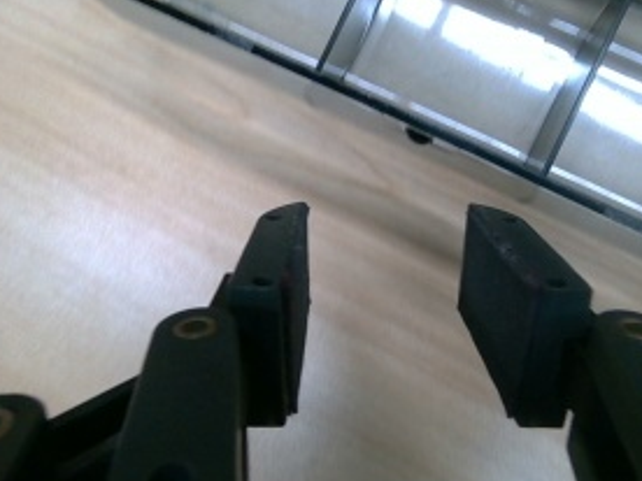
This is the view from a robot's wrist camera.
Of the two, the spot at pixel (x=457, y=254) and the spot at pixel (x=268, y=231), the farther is the spot at pixel (x=457, y=254).
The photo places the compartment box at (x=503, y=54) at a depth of 14.0 centimeters.
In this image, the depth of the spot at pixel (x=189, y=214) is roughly 15.4 centimeters.
